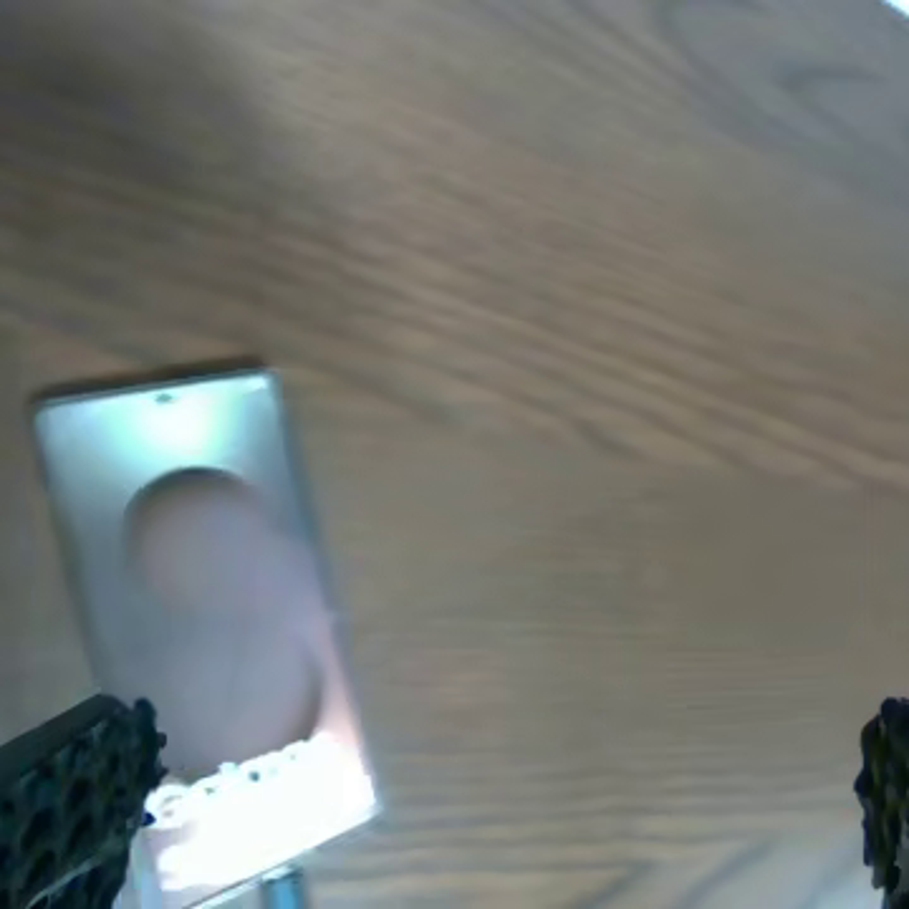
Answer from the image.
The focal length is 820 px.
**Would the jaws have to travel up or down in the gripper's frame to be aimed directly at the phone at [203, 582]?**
down

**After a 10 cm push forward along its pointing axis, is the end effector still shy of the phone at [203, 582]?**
yes

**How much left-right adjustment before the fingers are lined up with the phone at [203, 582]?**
99 mm left

